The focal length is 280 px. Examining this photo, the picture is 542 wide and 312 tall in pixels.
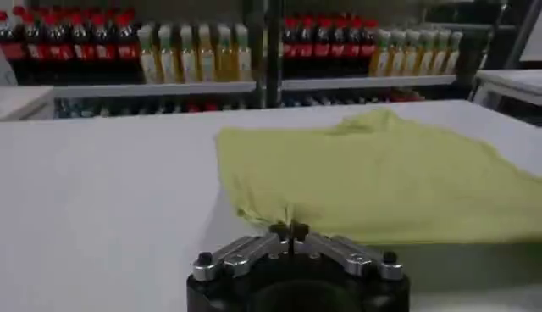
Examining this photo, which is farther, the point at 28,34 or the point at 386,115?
the point at 28,34

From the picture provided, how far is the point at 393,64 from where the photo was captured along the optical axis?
1.27m

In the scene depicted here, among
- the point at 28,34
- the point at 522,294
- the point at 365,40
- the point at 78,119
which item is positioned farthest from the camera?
the point at 365,40

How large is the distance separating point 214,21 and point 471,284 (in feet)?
4.46

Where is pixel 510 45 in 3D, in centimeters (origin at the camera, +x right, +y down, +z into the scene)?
(178.9, -85.5, 208.4)

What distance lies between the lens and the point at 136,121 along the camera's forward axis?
23.55 inches

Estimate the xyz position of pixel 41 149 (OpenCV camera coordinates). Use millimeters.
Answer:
(-402, -17, 483)

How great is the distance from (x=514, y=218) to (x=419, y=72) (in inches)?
45.87

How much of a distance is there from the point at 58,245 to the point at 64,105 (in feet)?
3.90

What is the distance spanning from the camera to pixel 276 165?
0.45 meters

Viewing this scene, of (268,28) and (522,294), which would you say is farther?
(268,28)

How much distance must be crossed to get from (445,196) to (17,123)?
31.50 inches

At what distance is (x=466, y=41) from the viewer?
1293 mm

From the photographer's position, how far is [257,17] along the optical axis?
1047 mm

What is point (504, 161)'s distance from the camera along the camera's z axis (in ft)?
1.61

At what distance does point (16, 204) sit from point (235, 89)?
2.874ft

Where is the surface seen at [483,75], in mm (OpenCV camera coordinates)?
(919, -362, 1199)

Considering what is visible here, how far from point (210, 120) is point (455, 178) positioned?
1.564 feet

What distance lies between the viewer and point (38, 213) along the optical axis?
346 millimetres

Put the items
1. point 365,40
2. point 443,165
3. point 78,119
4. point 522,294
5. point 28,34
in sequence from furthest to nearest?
point 365,40, point 28,34, point 78,119, point 443,165, point 522,294

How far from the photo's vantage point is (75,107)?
121.1 centimetres

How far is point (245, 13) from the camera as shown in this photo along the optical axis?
124.9 cm

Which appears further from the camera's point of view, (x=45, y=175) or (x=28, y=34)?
(x=28, y=34)
